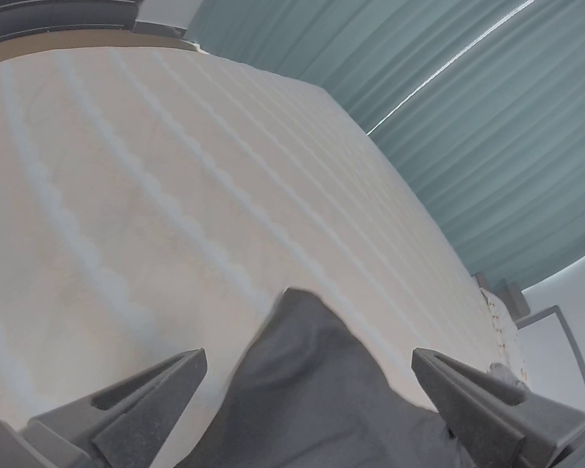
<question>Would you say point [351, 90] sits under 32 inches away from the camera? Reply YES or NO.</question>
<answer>NO</answer>
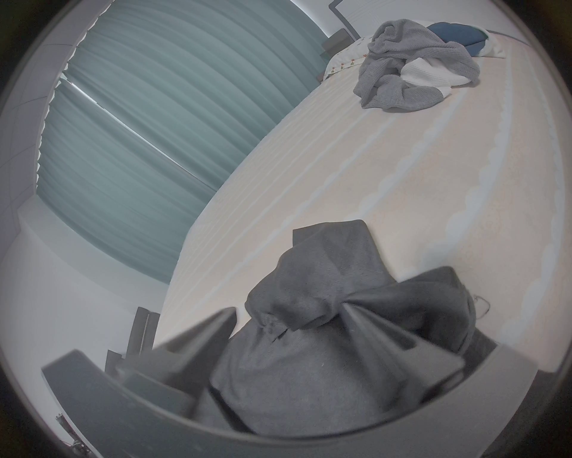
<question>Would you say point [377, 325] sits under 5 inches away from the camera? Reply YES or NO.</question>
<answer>YES</answer>
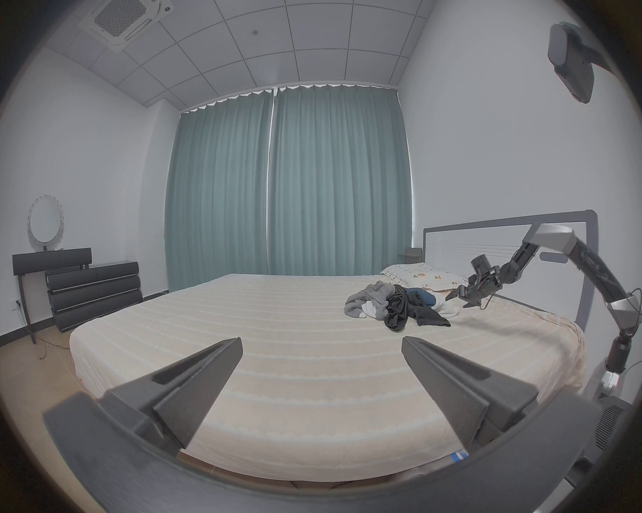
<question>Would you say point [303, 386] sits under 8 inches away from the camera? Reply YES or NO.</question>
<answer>NO</answer>
